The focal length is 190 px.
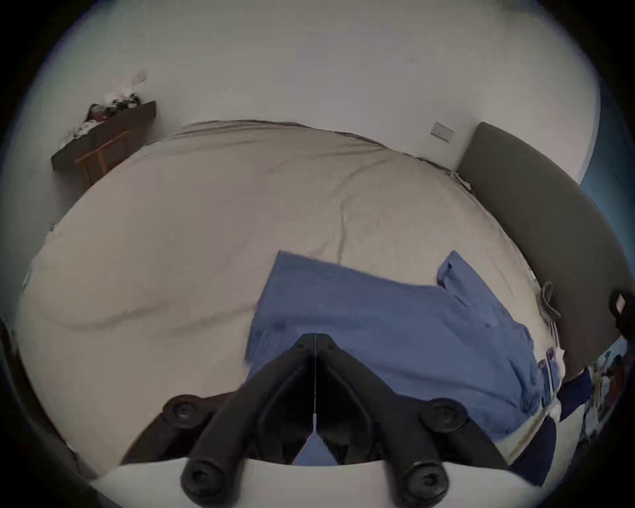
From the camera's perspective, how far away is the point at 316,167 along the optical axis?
1.785 feet

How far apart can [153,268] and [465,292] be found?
22.45 inches

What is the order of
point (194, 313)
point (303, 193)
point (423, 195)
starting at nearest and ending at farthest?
point (194, 313) < point (303, 193) < point (423, 195)

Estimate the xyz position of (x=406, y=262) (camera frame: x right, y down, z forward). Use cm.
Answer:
(16.9, 1.5, 33.2)

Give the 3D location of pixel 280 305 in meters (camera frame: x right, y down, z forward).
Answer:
(-0.048, 0.064, 0.230)

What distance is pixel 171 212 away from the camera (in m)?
0.30

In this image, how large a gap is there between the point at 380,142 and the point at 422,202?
73.8 cm

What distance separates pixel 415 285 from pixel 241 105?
4.188 feet

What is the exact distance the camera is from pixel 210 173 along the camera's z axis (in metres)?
0.43

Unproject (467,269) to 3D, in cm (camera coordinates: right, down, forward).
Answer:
(35.9, 3.5, 35.7)

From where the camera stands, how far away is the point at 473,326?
0.843 feet

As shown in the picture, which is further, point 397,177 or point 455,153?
point 455,153

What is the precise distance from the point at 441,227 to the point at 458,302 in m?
0.26

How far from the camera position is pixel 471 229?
20.44 inches

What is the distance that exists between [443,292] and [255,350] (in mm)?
326

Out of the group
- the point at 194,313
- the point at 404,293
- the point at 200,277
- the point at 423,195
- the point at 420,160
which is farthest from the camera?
the point at 420,160

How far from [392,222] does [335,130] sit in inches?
35.65

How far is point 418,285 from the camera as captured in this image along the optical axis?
0.979ft

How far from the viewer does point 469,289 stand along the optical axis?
315 millimetres

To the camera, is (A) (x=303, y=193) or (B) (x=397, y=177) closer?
(A) (x=303, y=193)

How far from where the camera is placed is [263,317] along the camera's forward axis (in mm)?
214

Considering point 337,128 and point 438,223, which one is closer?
point 438,223

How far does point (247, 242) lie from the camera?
0.29 metres
